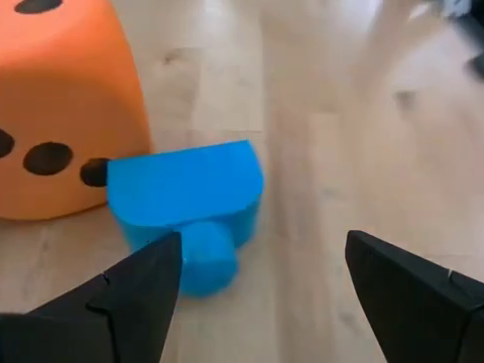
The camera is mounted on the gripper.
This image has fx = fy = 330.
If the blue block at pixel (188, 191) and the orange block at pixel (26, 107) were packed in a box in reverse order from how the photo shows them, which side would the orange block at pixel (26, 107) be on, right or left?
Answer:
right
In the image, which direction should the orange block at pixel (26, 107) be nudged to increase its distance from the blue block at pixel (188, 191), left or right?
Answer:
left
